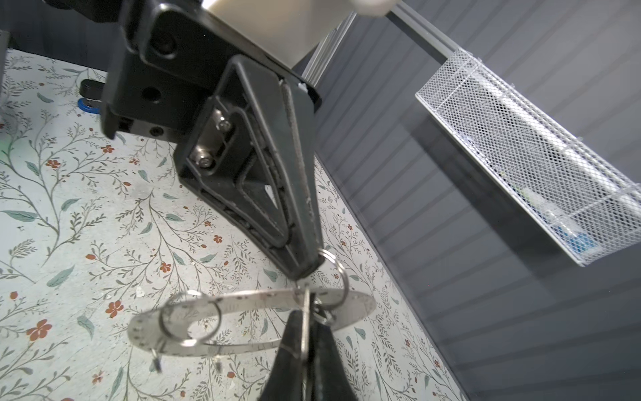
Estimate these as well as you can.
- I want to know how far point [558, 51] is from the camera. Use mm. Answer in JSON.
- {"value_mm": 422}
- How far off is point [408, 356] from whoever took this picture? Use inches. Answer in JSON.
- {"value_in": 20.0}
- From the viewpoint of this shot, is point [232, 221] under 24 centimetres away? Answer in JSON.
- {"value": true}
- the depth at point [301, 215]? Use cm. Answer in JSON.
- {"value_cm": 8.6}
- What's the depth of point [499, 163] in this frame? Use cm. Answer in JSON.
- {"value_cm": 41.6}
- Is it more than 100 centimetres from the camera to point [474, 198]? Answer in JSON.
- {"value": false}
